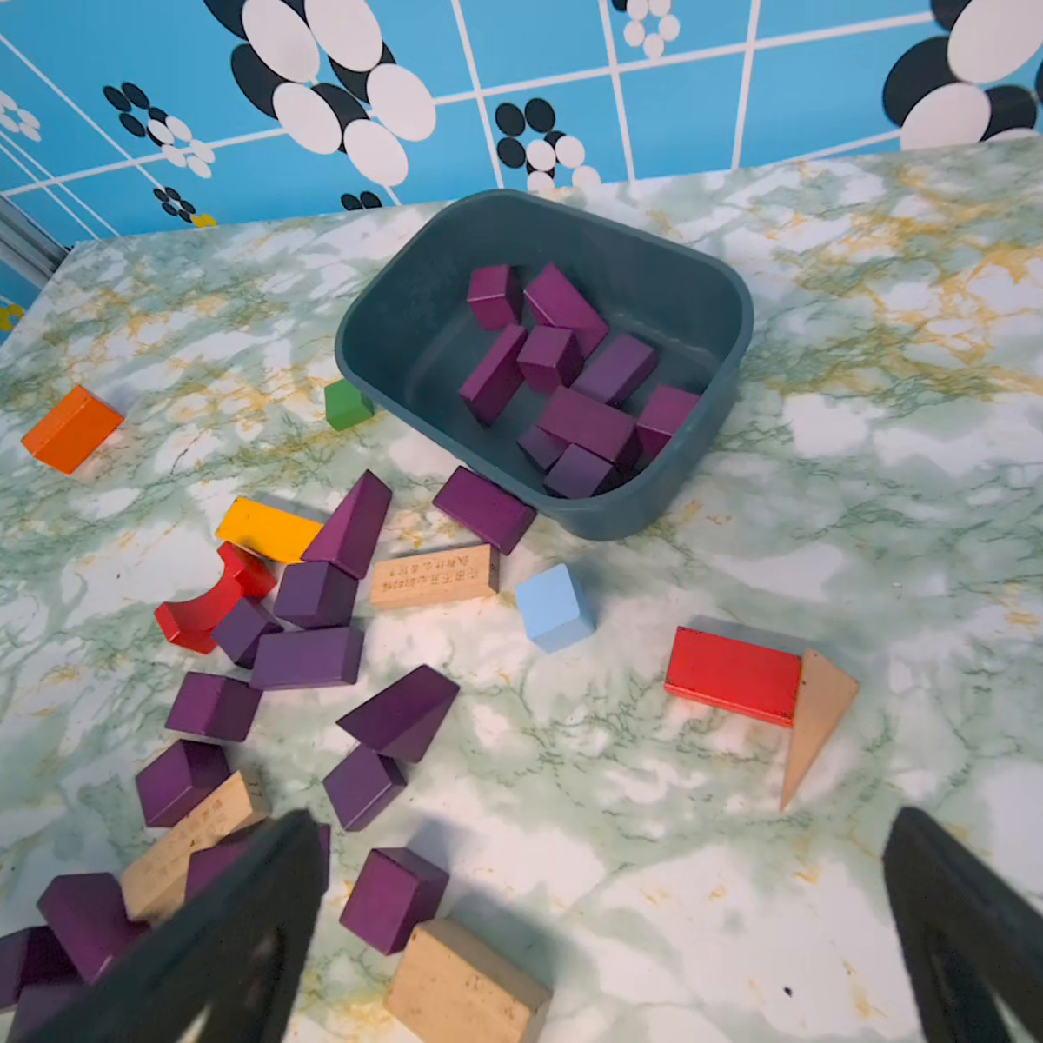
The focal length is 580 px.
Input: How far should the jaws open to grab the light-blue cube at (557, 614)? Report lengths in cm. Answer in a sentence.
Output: The breadth of the light-blue cube at (557, 614) is about 3.3 cm.
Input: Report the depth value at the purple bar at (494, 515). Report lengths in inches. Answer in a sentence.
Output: The z-distance from the camera to the purple bar at (494, 515) is 13.5 in.
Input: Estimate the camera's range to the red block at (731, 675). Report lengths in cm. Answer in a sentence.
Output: In camera coordinates, the red block at (731, 675) has a depth of 27.4 cm.
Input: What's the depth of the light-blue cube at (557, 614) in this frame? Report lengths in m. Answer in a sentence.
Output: The camera is separated from the light-blue cube at (557, 614) by 0.291 m.
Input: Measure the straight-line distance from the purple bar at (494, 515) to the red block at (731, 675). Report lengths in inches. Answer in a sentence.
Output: The direct distance between the purple bar at (494, 515) and the red block at (731, 675) works out to 6.2 in.
